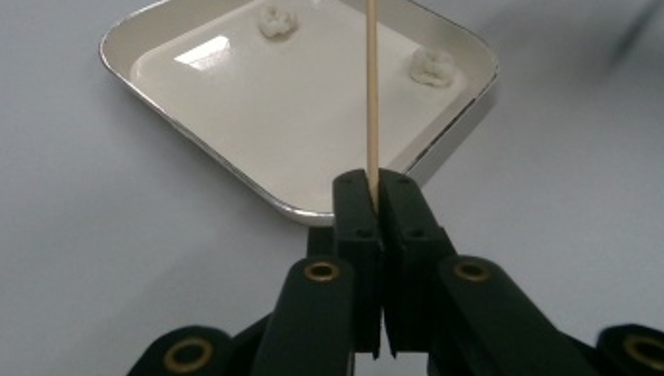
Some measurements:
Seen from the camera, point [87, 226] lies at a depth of 151 millimetres.
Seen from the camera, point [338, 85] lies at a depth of 210 millimetres.
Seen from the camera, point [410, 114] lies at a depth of 204 millimetres.
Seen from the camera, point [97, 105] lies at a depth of 186 millimetres.
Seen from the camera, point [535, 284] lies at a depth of 159 millimetres.
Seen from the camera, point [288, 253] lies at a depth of 154 millimetres.
